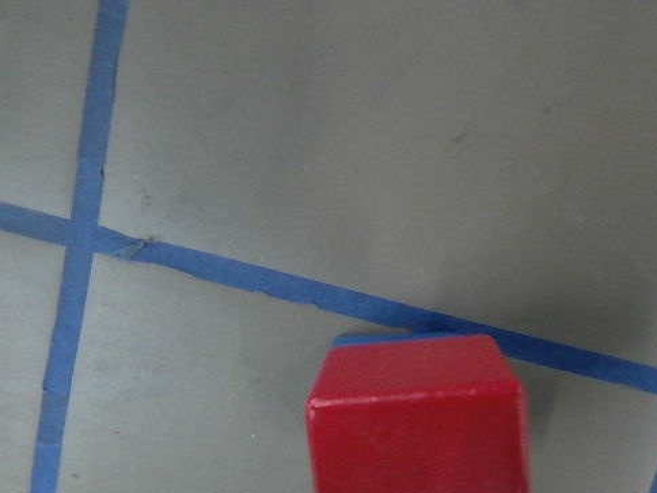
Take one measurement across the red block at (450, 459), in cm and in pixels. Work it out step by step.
Real size ≈ 4.9 cm
Opposite edges: (314, 470), (526, 454)
Size in the image = √((526 - 314)² + (470 - 454)²) = 213 px
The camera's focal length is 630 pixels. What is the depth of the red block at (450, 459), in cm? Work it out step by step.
Depth = focal length · real size / size in the image = 630 · 4.9 / 213 = 14.5 cm
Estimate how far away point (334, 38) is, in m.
0.213
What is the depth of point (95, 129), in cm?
22.0
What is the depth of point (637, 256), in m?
0.228
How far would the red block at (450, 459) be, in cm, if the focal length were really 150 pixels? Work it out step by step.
Depth = focal length · real size / size in the image = 150 · 4.9 / 213 = 3.5 cm
